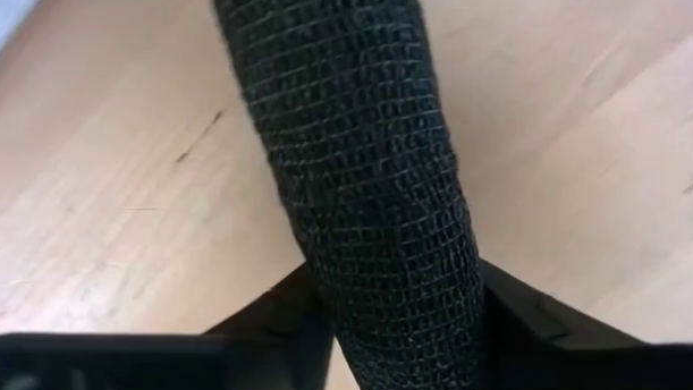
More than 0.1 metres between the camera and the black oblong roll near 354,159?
No.
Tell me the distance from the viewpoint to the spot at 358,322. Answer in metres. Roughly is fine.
About 0.07 metres.
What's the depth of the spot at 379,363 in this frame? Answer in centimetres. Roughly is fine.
About 8 centimetres.
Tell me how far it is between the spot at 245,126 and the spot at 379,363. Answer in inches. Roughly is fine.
About 3 inches.
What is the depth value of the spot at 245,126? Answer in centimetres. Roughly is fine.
About 11 centimetres.
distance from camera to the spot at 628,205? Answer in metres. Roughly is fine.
About 0.11 metres.
